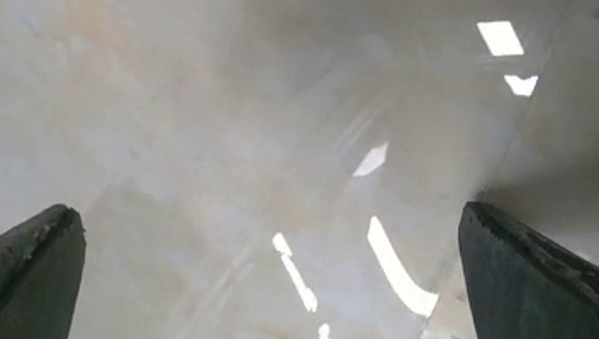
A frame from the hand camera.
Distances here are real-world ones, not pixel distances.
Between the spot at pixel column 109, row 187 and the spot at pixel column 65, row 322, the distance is 4.1 inches.
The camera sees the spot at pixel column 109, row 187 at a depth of 9.4 inches.
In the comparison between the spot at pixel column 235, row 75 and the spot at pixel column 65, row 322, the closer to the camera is the spot at pixel column 65, row 322.
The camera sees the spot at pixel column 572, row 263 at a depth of 4.4 inches.
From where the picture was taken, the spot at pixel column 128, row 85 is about 7.7 inches away.
